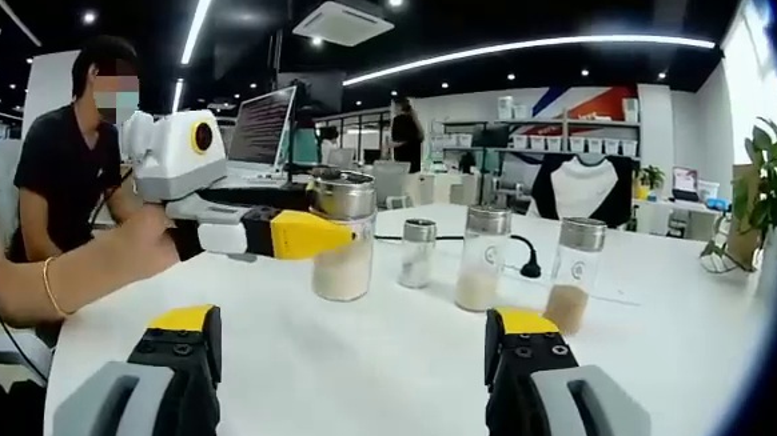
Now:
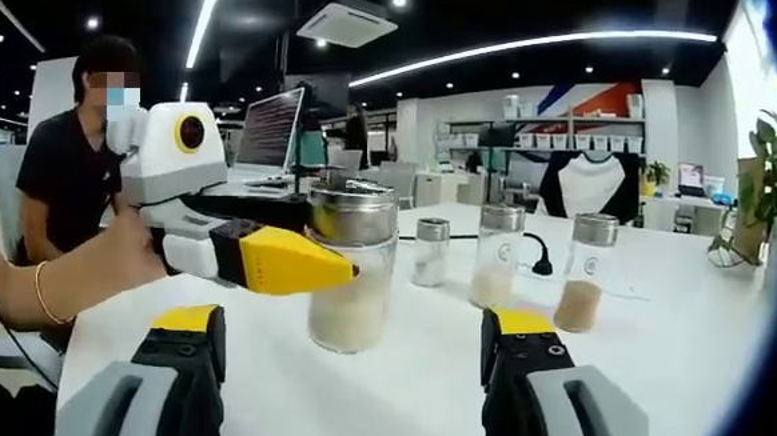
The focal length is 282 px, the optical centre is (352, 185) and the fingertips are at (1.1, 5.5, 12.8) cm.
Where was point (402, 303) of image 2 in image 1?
[389, 303]
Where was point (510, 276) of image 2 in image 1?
[496, 278]
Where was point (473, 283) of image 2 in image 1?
[458, 284]
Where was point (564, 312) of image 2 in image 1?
[551, 315]
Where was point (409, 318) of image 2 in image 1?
[396, 317]
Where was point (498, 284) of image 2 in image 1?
[484, 286]
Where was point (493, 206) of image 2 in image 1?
[480, 208]
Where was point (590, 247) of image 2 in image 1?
[577, 251]
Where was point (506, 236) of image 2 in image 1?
[492, 239]
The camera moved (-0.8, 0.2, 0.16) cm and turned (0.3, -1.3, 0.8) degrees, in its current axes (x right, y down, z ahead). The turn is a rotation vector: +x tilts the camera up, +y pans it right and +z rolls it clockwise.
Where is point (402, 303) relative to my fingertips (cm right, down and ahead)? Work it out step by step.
Match in image 1: (389, 303)
Lens distortion: small
Without the rotation = (389, 303) rotated by (-0.3, 1.3, -0.8) degrees = (397, 305)
Disparity in x = 397 - 402 = -5 px, too small to triangulate
Depth ~ 31.7 cm
Right of the camera ~ 6.0 cm
Down from the camera ~ 14.3 cm
From the fingertips = (right, down, depth) - fingertips = (6.0, 14.3, 31.7) - (1.1, 5.5, 12.8) = (4.9, 8.8, 18.9) cm
Is that point where the fingertips would close? no
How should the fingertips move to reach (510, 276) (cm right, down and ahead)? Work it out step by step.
Match in image 1: (496, 278)
Lens distortion: too large to triangulate
Depth ~ 27.5 cm
Right of the camera ~ 18.1 cm
Down from the camera ~ 10.4 cm
From the fingertips = (right, down, depth) - fingertips = (18.1, 10.4, 27.5) - (1.1, 5.5, 12.8) = (17.0, 4.9, 14.7) cm
Is that point where the fingertips would close? no
